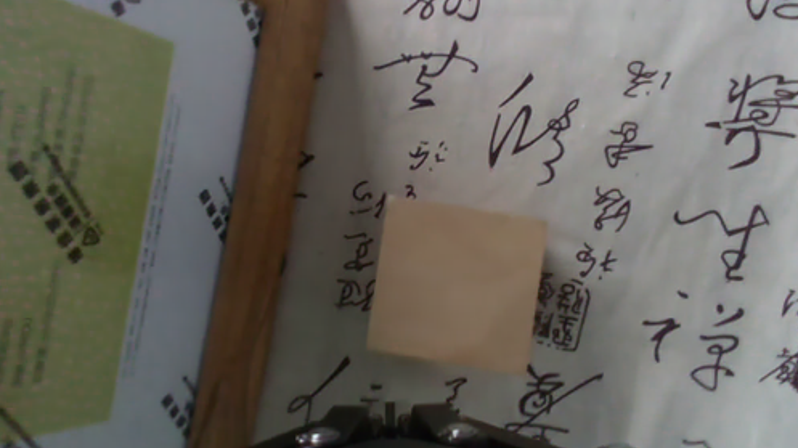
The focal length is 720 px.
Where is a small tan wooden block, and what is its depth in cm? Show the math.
Pixel: (456, 286)
Edges: (376, 273), (537, 297)
Size in pixels = √((537 - 376)² + (297 - 273)²) = 163 px
Actual size ≈ 6.3 cm
Distance = focal length · actual size / size in pixels = 720 · 6.3 / 163 = 27.8 cm
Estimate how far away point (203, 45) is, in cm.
28.4
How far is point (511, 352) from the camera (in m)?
0.281
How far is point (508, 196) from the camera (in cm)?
33.5
